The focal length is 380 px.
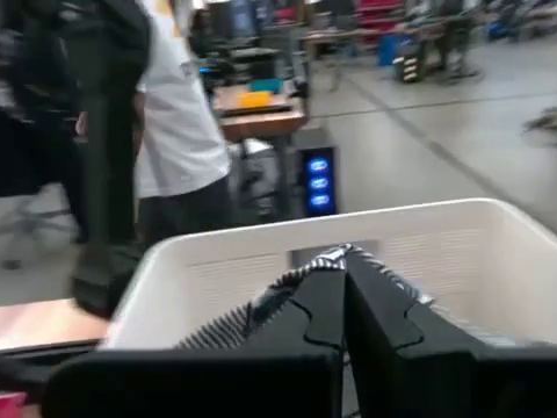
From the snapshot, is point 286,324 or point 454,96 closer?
point 286,324

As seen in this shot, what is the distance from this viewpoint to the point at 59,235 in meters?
2.806

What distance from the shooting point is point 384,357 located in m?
0.064

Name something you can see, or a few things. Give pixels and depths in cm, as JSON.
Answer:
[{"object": "grey cloth", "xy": [337, 262], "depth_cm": 9.7}]

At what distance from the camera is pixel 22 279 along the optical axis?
2.328 m

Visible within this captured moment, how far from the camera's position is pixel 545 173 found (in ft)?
8.568

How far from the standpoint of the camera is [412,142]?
335.3 centimetres

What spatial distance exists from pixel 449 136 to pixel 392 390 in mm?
3794

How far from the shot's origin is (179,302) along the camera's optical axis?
0.315 meters

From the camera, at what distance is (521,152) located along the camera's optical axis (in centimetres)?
296.1

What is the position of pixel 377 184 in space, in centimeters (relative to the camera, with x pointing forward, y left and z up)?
(268.6, -72.3, 18.1)

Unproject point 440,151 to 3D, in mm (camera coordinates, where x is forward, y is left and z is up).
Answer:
(3129, -1394, 494)

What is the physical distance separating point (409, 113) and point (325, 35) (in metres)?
1.352

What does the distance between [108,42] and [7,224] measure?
327.5 centimetres

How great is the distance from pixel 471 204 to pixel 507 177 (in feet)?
9.088

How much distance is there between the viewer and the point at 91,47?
13.91 inches

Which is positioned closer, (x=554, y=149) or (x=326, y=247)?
(x=326, y=247)

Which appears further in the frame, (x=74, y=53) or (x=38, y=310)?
(x=38, y=310)
